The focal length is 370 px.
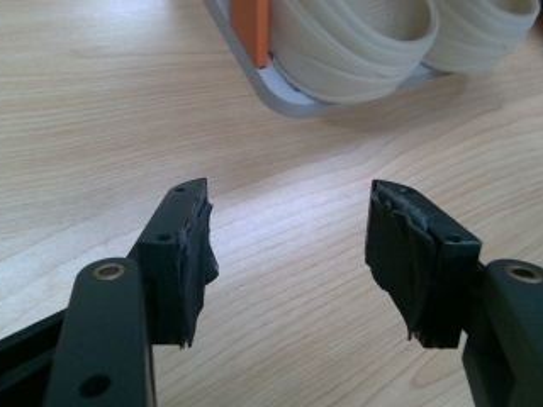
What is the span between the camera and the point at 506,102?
31.8cm

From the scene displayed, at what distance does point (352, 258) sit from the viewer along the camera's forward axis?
0.659 ft

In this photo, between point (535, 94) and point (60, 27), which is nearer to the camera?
point (60, 27)

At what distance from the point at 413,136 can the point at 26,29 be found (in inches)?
9.53

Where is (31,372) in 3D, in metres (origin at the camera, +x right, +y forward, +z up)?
(-0.040, 0.058, -0.028)

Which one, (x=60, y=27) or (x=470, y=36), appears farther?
(x=470, y=36)

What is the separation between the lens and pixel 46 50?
7.31 inches

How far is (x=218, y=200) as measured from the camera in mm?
186

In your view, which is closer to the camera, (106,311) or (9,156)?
(106,311)

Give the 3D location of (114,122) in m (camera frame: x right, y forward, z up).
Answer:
(-0.080, 0.183, 0.041)

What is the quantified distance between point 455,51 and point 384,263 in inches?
8.62

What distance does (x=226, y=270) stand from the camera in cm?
17.3

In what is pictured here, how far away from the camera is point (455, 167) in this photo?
26.1 cm

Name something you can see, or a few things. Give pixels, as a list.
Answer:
- beige slippers (394, 29)

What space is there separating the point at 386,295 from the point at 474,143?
15.3 centimetres

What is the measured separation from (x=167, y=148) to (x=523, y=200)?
0.823 ft

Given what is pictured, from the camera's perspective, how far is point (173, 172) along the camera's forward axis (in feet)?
0.603

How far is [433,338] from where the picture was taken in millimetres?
82
